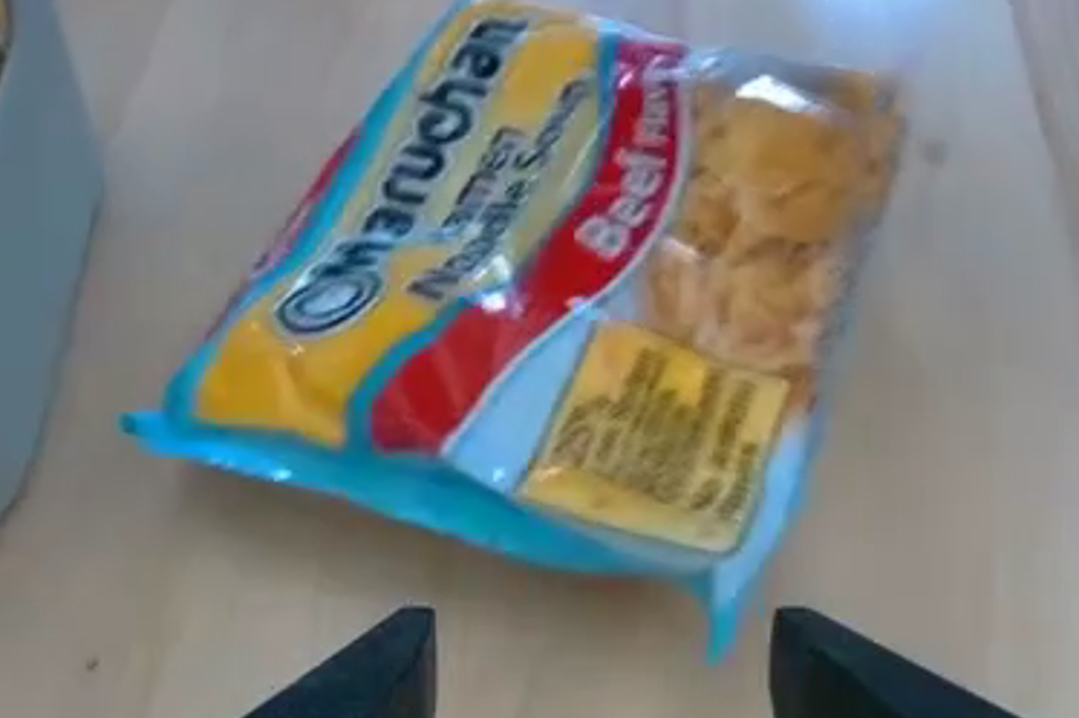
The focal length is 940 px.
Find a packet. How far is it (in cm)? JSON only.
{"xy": [514, 353], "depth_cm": 16.5}
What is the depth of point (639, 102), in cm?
19.4
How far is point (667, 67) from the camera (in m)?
0.20
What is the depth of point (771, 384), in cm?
16.6
